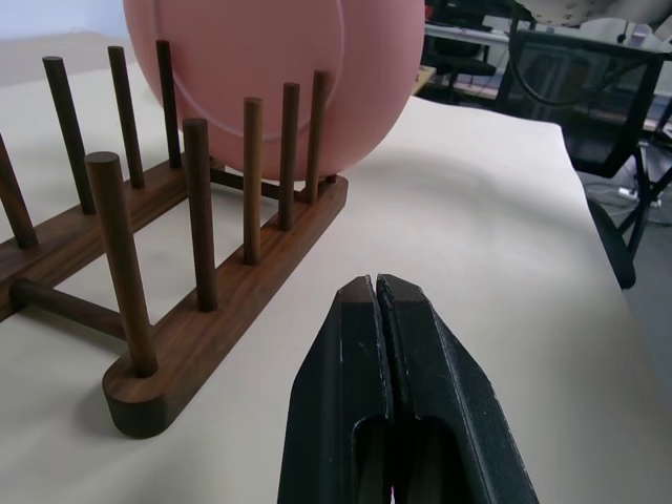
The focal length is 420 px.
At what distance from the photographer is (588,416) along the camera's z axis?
179 millimetres

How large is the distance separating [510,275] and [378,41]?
160mm

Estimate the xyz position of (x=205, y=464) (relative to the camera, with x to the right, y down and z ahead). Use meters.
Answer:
(-0.045, 0.073, 0.141)

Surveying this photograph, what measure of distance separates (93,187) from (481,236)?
25.4 centimetres

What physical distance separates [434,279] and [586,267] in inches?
4.67

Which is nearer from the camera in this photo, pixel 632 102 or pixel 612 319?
pixel 612 319

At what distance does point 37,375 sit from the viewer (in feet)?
0.53

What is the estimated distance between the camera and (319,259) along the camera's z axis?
0.825 ft

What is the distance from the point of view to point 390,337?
0.240 feet

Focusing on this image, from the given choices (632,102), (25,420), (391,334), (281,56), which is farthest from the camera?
(632,102)

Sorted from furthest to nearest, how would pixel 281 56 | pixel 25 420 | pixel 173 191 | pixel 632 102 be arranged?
pixel 632 102 → pixel 173 191 → pixel 281 56 → pixel 25 420

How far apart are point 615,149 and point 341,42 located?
1.38 metres

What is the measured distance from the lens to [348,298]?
8.4cm

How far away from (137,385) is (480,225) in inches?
10.07

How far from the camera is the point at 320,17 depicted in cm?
21.6

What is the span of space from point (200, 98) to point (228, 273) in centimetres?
13.2

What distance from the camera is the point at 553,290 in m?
0.26

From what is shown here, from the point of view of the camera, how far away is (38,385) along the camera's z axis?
159mm

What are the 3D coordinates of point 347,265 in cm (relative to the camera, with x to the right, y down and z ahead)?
(0.6, 0.7, 25.0)

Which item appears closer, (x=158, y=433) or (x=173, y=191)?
(x=158, y=433)

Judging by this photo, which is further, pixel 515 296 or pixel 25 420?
pixel 515 296

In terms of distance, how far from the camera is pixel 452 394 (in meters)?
0.06

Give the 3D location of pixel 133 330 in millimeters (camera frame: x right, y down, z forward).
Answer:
(-66, 26, 136)
